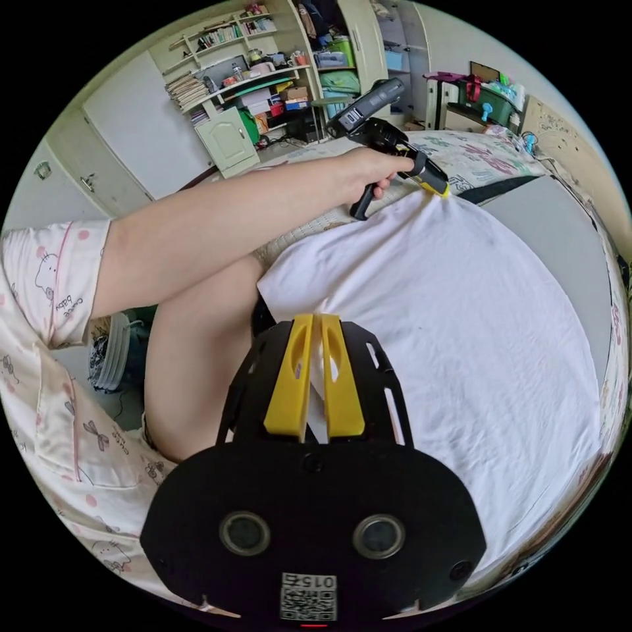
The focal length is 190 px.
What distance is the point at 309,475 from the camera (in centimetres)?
4.4

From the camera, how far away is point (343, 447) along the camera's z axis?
0.050m
